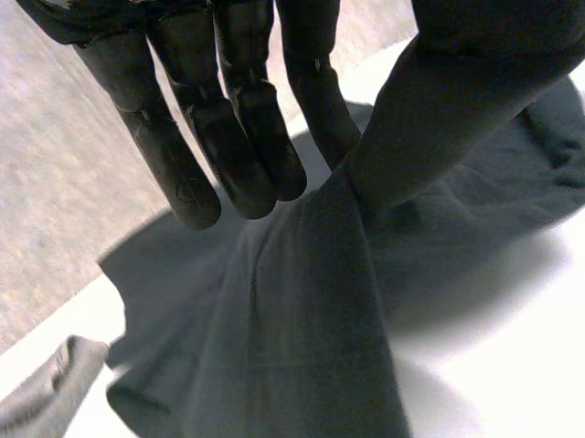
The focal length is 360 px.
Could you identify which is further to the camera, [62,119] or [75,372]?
[62,119]

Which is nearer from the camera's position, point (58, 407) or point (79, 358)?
point (58, 407)

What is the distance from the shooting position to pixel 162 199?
2.150 feet

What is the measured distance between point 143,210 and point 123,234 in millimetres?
52

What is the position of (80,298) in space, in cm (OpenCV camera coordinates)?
(-33.9, 12.3, 56.8)

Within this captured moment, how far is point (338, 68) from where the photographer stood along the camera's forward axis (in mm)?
846

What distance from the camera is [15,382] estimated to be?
1.449 feet

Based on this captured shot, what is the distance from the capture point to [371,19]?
88.3cm

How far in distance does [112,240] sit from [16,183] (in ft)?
0.52

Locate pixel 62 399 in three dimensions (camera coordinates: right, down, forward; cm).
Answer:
(-20.5, 15.8, 31.5)

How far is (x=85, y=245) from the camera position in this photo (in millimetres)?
594

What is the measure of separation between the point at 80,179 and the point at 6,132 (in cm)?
11.3

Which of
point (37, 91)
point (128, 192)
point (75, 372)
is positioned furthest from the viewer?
point (128, 192)

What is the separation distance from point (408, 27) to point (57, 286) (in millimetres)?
1009

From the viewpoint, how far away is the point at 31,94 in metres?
0.53

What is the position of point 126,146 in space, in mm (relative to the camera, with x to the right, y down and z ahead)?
(-286, -130, 612)

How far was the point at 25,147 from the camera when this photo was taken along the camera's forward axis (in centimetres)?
53.4

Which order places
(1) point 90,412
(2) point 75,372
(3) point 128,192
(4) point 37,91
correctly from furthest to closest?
(3) point 128,192 → (4) point 37,91 → (2) point 75,372 → (1) point 90,412

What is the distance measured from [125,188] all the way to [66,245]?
5.18 inches

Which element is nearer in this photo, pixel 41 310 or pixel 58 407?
pixel 58 407

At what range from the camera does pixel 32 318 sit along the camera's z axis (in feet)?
1.85

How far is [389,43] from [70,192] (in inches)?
32.20

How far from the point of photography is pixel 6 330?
549 millimetres
